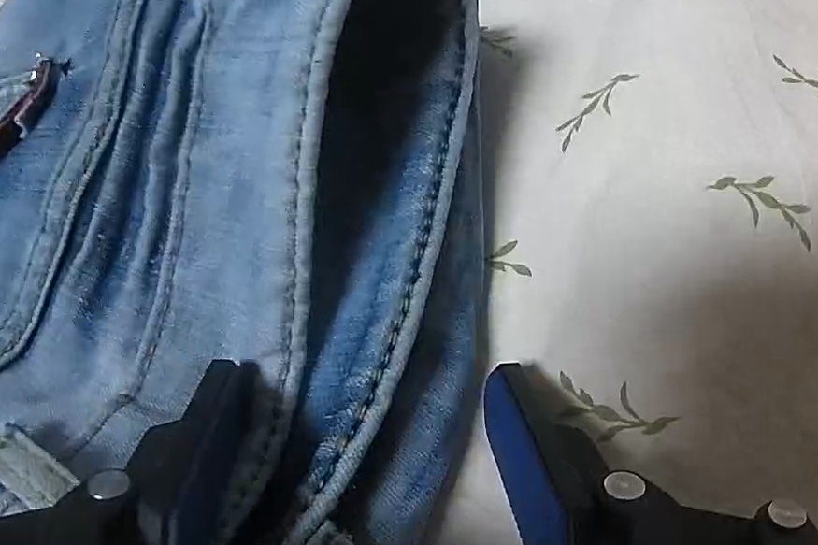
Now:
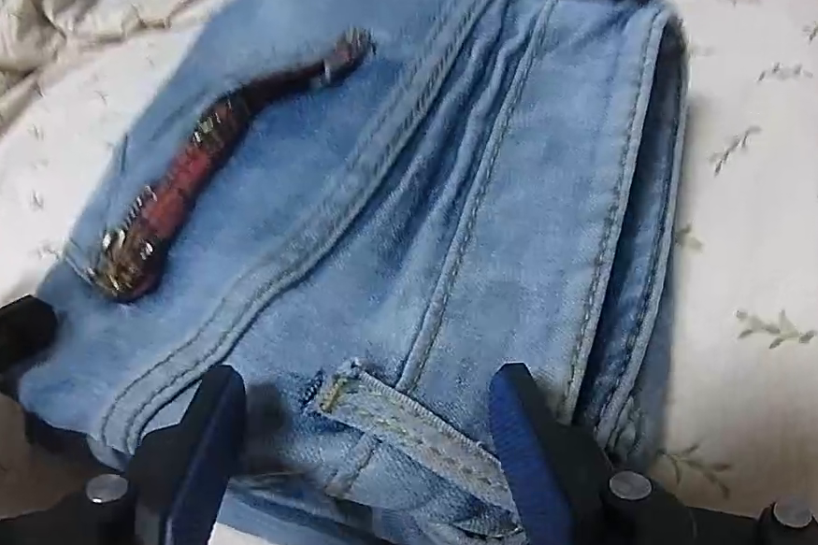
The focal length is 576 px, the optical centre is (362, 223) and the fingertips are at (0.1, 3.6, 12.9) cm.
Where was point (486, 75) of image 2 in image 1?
[163, 81]
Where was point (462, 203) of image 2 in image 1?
[158, 263]
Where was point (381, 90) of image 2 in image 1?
[67, 124]
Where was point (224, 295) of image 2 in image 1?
out of view
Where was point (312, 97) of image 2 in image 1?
[19, 145]
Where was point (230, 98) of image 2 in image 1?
out of view
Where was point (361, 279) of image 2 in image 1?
[63, 355]
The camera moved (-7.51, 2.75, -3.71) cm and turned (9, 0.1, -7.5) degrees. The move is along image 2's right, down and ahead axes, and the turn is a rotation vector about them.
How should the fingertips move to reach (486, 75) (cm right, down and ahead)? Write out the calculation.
In image 1: (163, 81)
Lens distortion: small
Corrected for the turn = (163, 81) rotated by (-9, -0.1, 7.5) degrees = (181, 150)
Disparity in x = 181 - 486 = -305 px
Pixels from centre = 181 - 362 = -181 px
Depth = (focal length * move right - pixels from centre * move ahead) / disparity = (576 * (-7.51) - (-181) * (-3.71)) / (-305) = (-4325.76 - 671.51) / (-305) = -4997.27 / (-305) = 16.4 cm
Right of the camera ≈ 3.7 cm
Down from the camera ≈ -4.4 cm
Offset = (right, down, depth) - fingertips = (3.7, -4.4, 16.4) - (0.1, 3.6, 12.9) = (3.6, -8.0, 3.5) cm
Between the fingers? no
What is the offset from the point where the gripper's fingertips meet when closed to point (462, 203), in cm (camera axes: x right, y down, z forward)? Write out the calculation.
In image 1: (158, 263)
Lens distortion: small
Corrected for the turn = (158, 263) rotated by (-9, -0.1, 7.5) degrees = (143, 328)
Disparity in x = 143 - 462 = -319 px
Pixels from centre = 143 - 362 = -219 px
Depth = (focal length * move right - pixels from centre * move ahead) / disparity = (576 * (-7.51) - (-219) * (-3.71)) / (-319) = (-4325.76 - 812.49) / (-319) = -5138.25 / (-319) = 16.1 cm
Right of the camera = (x - centre x) * depth / focal length = (462 - 362) * 16.1 / 576 = 2.8 cm
Down from the camera = (y - centre y) * depth / focal length = (203 - 223) * 16.1 / 576 = -0.6 cm
Offset = (right, down, depth) - fingertips = (2.8, -0.6, 16.1) - (0.1, 3.6, 12.9) = (2.7, -4.2, 3.2) cm
Between the fingers? no
